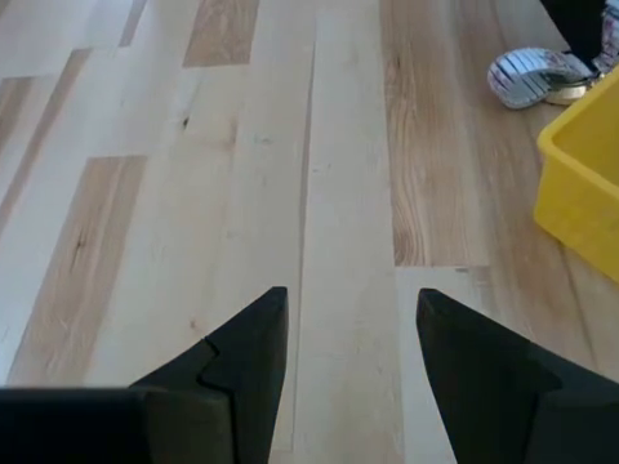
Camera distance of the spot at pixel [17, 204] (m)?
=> 0.239 metres, roughly.
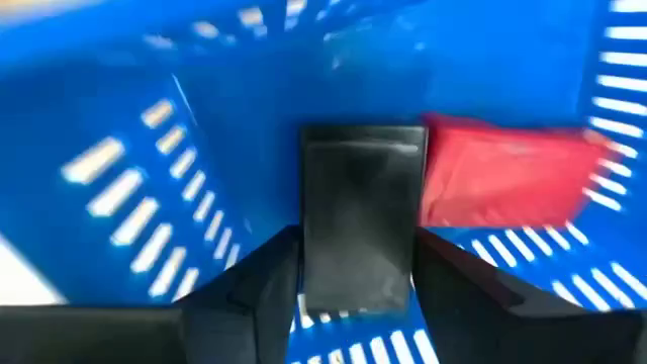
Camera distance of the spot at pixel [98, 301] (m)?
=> 0.083 metres, roughly.
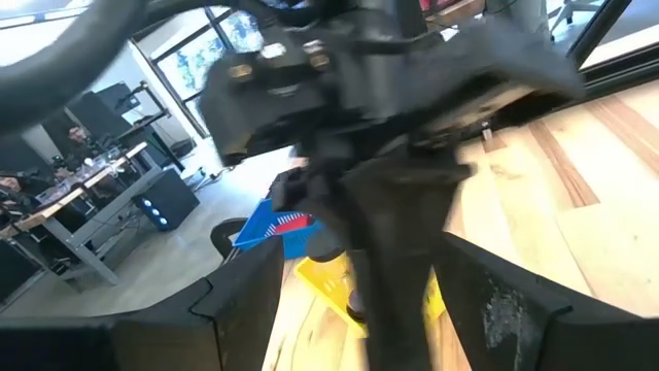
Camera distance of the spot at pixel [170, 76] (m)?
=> 4.772 metres, roughly.
